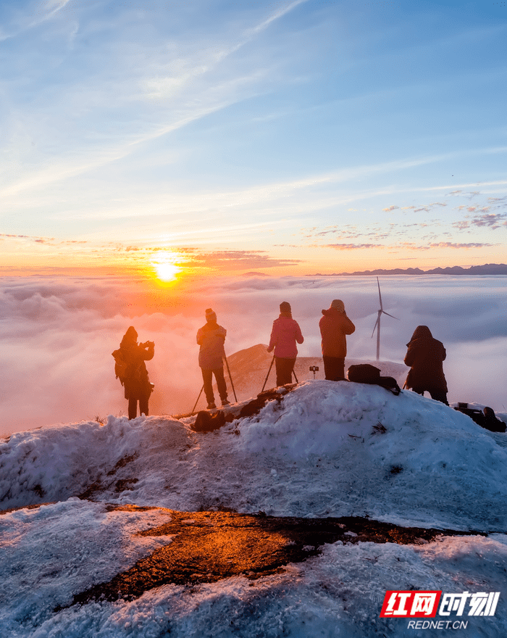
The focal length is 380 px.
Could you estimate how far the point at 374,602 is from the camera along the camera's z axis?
326cm

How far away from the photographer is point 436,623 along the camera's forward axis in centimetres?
310

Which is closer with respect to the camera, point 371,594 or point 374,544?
point 371,594

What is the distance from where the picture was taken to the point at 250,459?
7.83 metres

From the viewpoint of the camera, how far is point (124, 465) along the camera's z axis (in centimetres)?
804

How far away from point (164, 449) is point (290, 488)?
2.99m

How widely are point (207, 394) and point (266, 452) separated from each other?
4.87 meters

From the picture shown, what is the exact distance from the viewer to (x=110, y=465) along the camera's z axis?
26.6 feet

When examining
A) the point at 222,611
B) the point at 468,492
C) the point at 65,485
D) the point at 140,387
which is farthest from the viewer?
the point at 140,387

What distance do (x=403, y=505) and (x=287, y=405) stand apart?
3.28 metres

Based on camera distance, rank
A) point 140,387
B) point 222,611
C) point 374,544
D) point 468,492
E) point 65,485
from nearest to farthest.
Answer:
point 222,611 < point 374,544 < point 468,492 < point 65,485 < point 140,387

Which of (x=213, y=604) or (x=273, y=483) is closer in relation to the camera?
(x=213, y=604)

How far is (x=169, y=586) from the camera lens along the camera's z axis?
3557 millimetres

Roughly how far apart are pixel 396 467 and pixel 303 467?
175 centimetres

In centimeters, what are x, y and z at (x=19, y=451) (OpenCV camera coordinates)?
(-481, 272, 785)

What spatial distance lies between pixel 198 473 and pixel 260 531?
2.81 m

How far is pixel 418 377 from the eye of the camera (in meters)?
10.6

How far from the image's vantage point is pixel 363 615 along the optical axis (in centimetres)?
312

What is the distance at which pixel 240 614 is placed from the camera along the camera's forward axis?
315cm

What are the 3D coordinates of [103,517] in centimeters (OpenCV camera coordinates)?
(-203, 268, 516)

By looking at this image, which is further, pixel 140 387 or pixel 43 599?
pixel 140 387

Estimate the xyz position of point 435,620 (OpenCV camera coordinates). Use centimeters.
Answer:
(150, 248, 314)

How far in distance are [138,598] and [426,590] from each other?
2.59 metres
